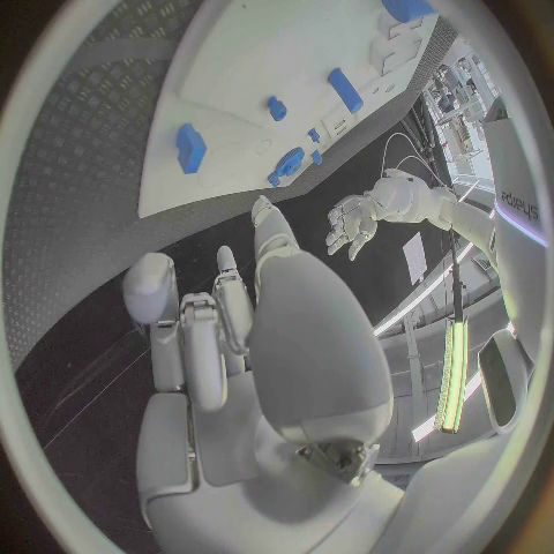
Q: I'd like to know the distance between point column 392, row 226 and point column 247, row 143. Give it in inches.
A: The Euclidean distance from point column 392, row 226 to point column 247, row 143 measures 50.6 inches.
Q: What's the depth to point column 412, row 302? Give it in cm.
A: Point column 412, row 302 has a depth from the camera of 187.3 centimeters.
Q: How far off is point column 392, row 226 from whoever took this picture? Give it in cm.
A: Point column 392, row 226 has a depth from the camera of 98.4 centimeters.
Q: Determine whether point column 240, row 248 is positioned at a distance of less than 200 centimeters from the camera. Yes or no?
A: Yes
